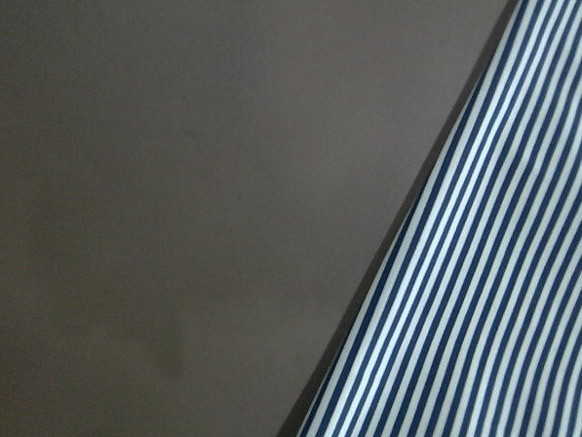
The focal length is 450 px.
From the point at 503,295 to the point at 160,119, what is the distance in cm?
18.8

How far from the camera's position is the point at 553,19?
235 mm

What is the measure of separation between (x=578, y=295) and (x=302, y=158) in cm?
15.7

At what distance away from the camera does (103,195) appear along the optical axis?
20.9 centimetres

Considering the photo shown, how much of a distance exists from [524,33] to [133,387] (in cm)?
25.9

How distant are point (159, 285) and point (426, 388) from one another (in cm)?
13.6

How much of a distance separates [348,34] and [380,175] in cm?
7.1

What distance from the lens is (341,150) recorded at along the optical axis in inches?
8.62

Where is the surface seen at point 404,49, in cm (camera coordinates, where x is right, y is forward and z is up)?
(5.6, 22.6, 8.4)

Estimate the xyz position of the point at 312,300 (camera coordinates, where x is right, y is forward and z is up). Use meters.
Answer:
(0.010, 0.212, -0.039)

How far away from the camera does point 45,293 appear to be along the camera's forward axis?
204mm

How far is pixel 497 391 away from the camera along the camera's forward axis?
0.727 feet

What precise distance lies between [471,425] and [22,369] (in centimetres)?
21.0

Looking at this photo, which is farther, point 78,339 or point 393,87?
point 393,87

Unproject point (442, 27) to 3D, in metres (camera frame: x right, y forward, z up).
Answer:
(0.077, 0.229, 0.097)

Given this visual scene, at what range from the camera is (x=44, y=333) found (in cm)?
20.3

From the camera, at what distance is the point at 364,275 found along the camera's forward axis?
216 mm

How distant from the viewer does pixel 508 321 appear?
0.224 m

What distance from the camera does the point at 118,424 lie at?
20.1cm
